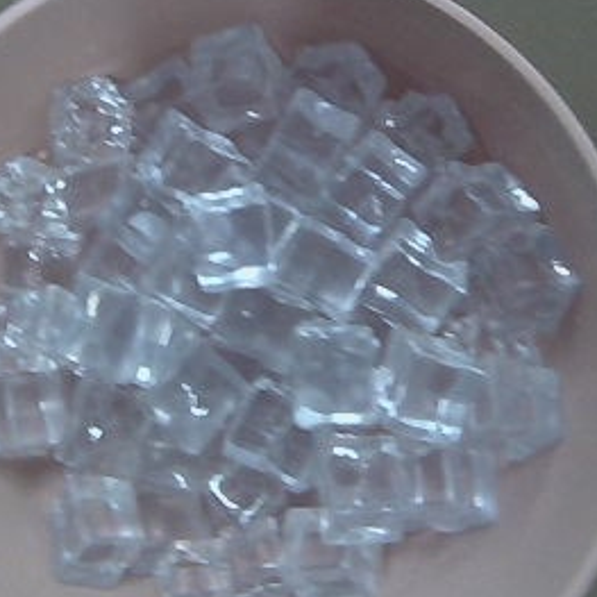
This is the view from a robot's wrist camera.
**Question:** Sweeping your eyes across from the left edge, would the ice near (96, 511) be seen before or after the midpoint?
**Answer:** before

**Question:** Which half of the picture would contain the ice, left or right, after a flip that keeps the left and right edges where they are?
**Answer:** left

